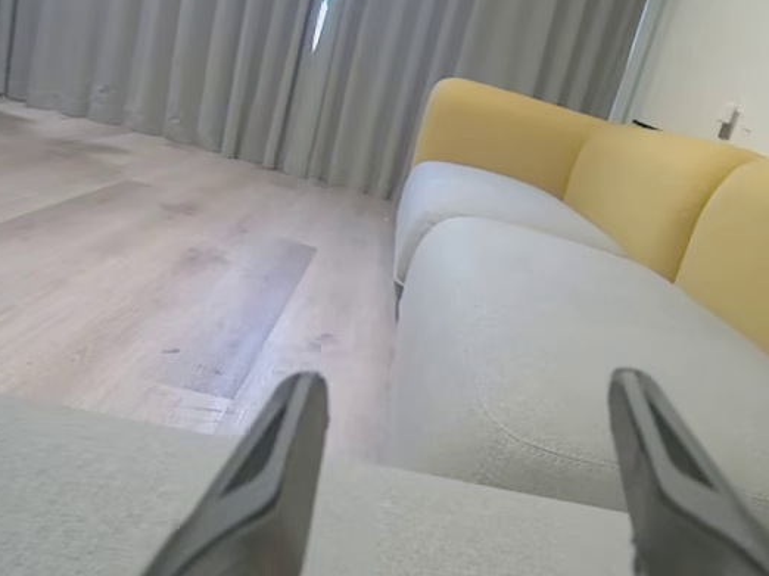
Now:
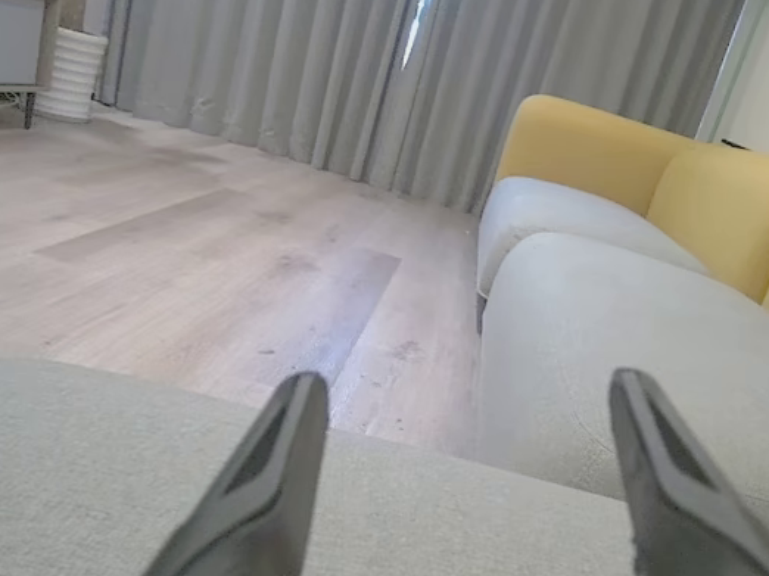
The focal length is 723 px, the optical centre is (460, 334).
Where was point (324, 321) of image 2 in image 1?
[234, 317]
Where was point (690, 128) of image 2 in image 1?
[603, 110]
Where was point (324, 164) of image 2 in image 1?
[235, 152]
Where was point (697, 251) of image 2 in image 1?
[612, 231]
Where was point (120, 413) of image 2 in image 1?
out of view
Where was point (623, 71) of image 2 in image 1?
[536, 53]
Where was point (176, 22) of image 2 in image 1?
[68, 6]
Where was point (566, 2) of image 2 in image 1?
out of view
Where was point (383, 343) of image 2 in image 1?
[298, 337]
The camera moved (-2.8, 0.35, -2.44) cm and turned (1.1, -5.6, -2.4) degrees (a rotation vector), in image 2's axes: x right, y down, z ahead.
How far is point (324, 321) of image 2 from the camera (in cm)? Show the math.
In image 1: (234, 317)
Lens distortion: small
Without the rotation = (234, 317) rotated by (-1.1, 5.6, 2.4) degrees = (310, 323)
Parallax in x = 310 - 324 = -14 px
Pixels from centre = 310 - 460 = -150 px
Depth = (focal length × move right - pixels from centre × move ahead) / parallax = (723 × (-2.8) - (-150) × (-2.44)) / (-14) = (-2024.4 - 366) / (-14) = -2390.4 / (-14) = 170.7 cm
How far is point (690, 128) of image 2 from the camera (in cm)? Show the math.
In image 1: (603, 110)
Lens distortion: small
Without the rotation = (603, 110) rotated by (-1.1, 5.6, 2.4) degrees = (686, 127)
Parallax in x = 686 - 690 = -4 px, too small to triangulate
Depth ≈ 359.8 cm
